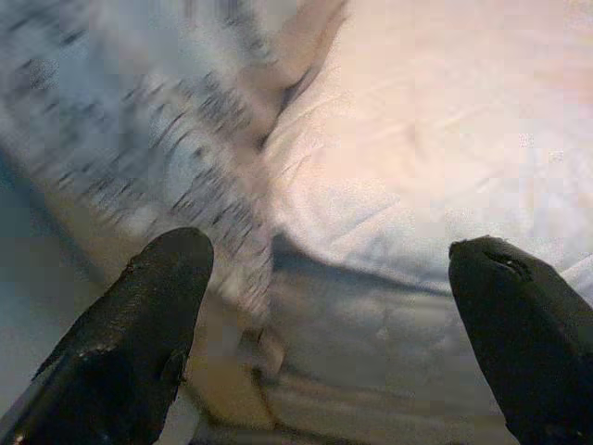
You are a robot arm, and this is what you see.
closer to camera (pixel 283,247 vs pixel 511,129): pixel 283,247
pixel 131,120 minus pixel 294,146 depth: -213 mm
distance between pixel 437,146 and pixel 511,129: 96 mm
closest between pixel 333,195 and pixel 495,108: pixel 333,195
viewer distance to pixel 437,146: 437 mm
